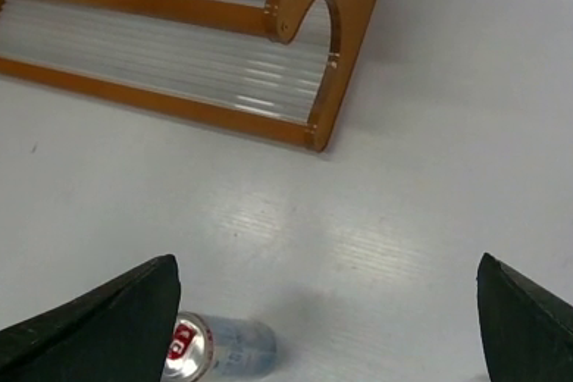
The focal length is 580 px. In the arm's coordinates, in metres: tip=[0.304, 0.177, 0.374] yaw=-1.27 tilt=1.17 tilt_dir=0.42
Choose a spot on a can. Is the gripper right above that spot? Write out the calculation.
Can: pixel (210, 348)
Spot straight below the gripper: (458, 337)
Gap right in the image: about -0.159 m
Gap up in the image: about -0.013 m
Image right, in the arm's axes = (cos(yaw), sin(yaw)) = (cos(-1.27), sin(-1.27)) = (0.296, -0.955)
Image up, in the arm's axes = (-sin(yaw), cos(yaw)) = (0.955, 0.296)
Move = gap right * image right + gap up * image up = -0.159 * (0.296, -0.955) + (-0.013) * (0.955, 0.296) = (-0.059, 0.148) m
Target = tip + move = (0.304, 0.177) + (-0.059, 0.148) = (0.245, 0.325) m
Distance to move = sqrt((-0.059)^2 + 0.148^2) = 0.159 m
Lined up (within 0.02 m)? 0.159 >= 0.02, so no
